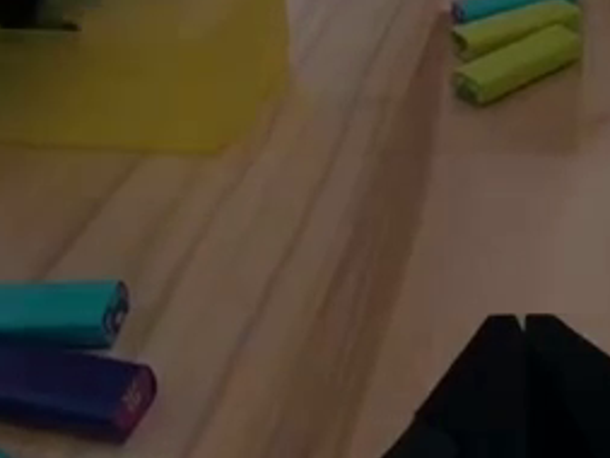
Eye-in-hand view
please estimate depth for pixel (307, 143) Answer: Close to 0.390 m.
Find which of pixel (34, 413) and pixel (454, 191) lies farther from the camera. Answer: Pixel (454, 191) is further.
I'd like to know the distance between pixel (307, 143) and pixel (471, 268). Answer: Somewhere around 0.123 m.
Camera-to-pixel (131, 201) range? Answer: I'd say 0.374 m.
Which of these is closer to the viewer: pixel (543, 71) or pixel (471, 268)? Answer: Pixel (471, 268) sits closer.
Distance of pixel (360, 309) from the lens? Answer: That's 0.297 m.
